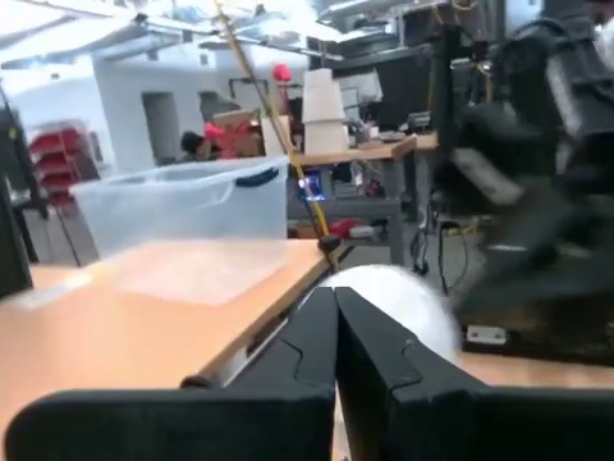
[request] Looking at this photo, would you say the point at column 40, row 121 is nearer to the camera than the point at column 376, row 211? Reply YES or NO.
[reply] NO
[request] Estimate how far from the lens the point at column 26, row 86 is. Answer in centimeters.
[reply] 536 cm.
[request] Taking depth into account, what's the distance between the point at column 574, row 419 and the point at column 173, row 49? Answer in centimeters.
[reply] About 658 cm apart.
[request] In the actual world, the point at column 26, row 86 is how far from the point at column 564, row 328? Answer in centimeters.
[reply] That's roughly 671 cm.
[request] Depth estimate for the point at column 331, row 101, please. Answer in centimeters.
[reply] Close to 240 cm.
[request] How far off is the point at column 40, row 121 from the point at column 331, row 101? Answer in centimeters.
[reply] My estimate is 484 cm.
